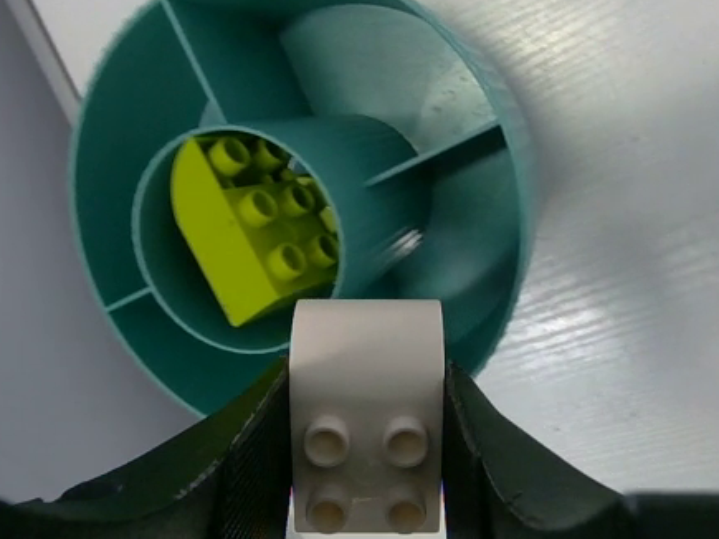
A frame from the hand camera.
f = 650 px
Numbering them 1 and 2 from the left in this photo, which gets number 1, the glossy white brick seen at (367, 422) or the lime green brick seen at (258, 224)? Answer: the lime green brick
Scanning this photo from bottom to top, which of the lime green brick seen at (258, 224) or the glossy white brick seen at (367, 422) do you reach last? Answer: the lime green brick
